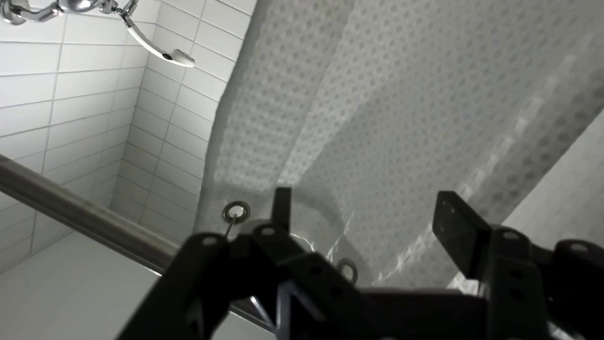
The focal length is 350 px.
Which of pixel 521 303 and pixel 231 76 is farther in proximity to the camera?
pixel 231 76

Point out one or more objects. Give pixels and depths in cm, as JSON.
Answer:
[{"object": "curtain", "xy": [401, 118], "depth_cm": 22.7}, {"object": "rod", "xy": [90, 216], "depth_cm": 27.6}]

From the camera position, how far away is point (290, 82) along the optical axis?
0.686 feet

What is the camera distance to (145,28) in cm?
109.6

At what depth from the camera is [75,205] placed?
0.279 meters

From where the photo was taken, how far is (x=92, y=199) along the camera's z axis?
1.265 m

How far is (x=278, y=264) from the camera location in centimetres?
9.7

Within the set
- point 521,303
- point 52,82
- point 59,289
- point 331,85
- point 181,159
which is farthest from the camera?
point 181,159

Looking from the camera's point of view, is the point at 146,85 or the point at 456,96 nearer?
the point at 456,96

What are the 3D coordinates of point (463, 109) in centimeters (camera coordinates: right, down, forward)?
(9.3, -3.5, 20.1)

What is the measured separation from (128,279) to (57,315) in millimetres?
224

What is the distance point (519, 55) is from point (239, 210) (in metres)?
0.194

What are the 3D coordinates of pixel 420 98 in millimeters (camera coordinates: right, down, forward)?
(74, -45, 218)

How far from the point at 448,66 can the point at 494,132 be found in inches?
1.91

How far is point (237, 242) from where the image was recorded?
12.1 centimetres

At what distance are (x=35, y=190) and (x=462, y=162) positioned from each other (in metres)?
0.317

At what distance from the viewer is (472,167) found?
0.199m

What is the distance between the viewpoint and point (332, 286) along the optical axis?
87mm
